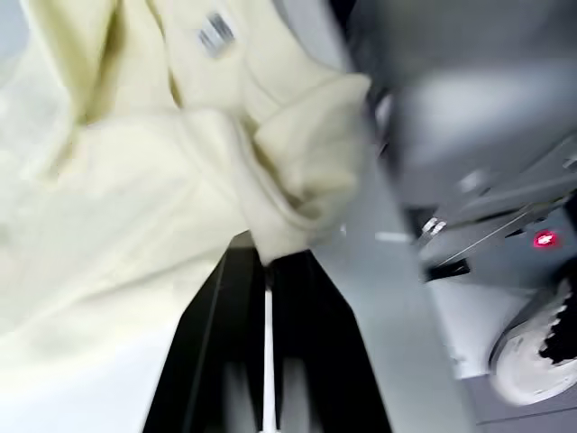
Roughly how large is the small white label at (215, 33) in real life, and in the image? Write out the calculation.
Actual span ≈ 1.5 cm
Endpoints: (203, 46), (226, 23)
Span in pixels = √((226 - 203)² + (46 - 23)²) = 33 px
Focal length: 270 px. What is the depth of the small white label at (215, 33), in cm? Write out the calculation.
Distance = focal length × actual span / span in pixels = 270 × 1.5 / 33 = 12.3 cm
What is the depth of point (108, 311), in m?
0.136
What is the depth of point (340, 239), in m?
0.104
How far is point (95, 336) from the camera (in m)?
0.135
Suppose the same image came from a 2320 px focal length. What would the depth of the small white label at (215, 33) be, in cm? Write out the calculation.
Distance = focal length × actual span / span in pixels = 2320 × 1.5 / 33 = 105.5 cm
